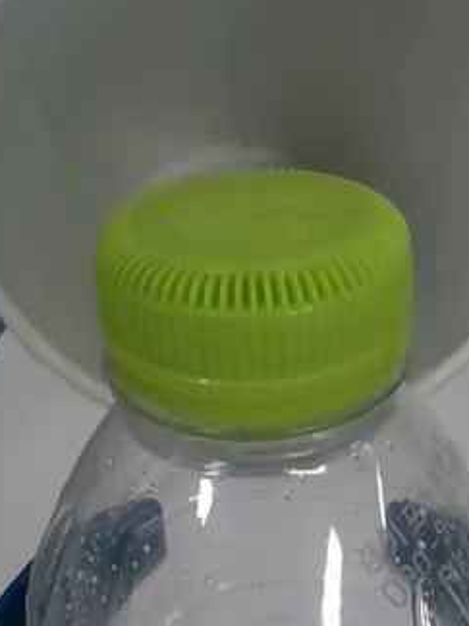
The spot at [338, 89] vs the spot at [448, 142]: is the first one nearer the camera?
No.
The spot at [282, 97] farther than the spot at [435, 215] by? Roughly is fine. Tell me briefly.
My estimate is 7 centimeters.
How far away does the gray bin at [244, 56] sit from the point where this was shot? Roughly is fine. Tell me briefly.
Approximately 37 centimeters.
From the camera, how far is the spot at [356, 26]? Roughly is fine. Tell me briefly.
Its depth is about 33 centimeters.
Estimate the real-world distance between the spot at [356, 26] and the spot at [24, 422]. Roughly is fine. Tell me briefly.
Around 29 centimeters, point to point.
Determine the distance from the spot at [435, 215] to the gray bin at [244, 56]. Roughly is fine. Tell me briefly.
~12 centimeters
